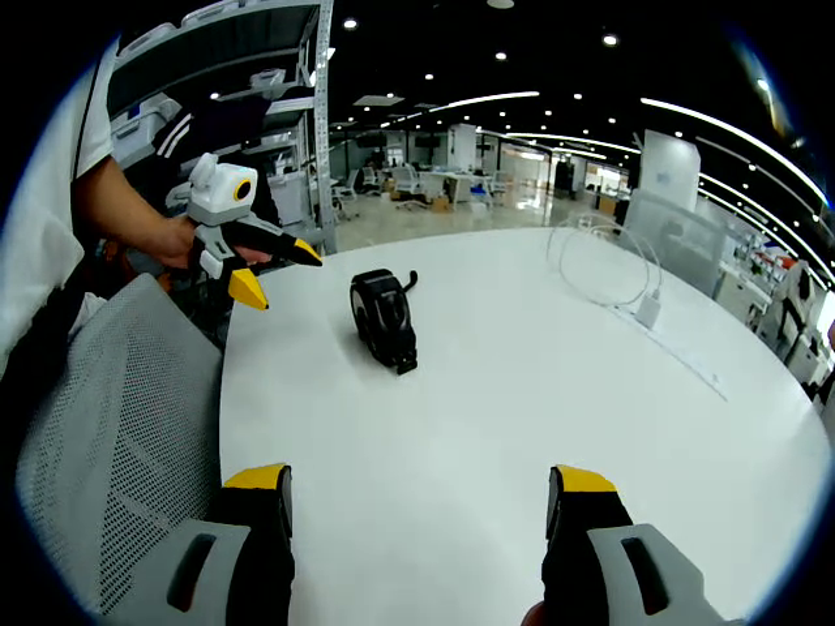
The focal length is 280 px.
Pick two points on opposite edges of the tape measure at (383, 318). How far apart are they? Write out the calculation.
Actual size: about 10.1 cm
Opposite edges: (383, 269), (383, 365)
Size in the image = 365 - 269 = 96 px
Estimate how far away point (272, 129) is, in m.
0.95
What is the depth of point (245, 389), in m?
0.26
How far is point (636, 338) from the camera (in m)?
0.33
